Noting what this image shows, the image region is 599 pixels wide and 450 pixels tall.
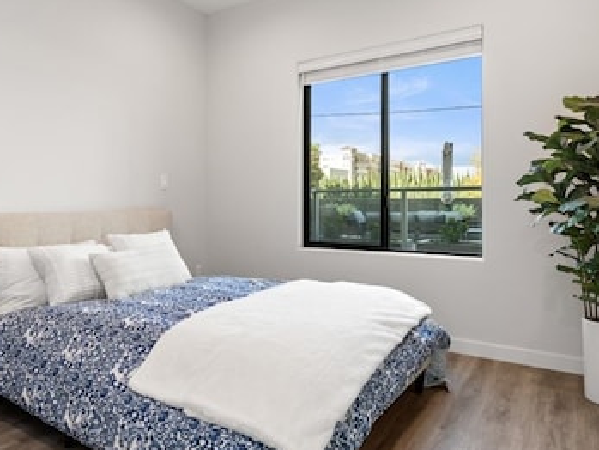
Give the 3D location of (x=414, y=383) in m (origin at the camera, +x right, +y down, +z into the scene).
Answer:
(0.64, 0.90, 2.63)

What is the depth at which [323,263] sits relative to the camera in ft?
12.4

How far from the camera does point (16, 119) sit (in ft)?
9.05

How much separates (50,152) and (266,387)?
7.80 feet

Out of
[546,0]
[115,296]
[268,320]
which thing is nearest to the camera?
[268,320]

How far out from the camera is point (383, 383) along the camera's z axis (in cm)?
190

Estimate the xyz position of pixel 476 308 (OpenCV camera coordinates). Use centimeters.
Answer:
(120, 57, 320)

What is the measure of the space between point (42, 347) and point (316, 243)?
2.38 metres

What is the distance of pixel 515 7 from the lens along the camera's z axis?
9.84ft

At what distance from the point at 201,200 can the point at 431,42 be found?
95.0 inches

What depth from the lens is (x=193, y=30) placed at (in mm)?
4150

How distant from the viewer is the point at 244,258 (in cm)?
417

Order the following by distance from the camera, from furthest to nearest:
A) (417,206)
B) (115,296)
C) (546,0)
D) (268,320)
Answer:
1. (417,206)
2. (546,0)
3. (115,296)
4. (268,320)

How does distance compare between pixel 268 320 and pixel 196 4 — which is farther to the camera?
pixel 196 4

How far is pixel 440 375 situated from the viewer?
2.62 m

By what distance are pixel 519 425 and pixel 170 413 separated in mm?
1660

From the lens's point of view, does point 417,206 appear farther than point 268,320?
Yes

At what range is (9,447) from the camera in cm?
193

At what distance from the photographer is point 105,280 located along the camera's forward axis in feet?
8.21

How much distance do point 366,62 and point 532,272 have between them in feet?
6.40

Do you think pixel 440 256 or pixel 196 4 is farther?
pixel 196 4

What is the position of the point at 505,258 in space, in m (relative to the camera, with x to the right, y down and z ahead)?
(1.35, 0.22, 3.07)

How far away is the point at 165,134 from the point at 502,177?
105 inches
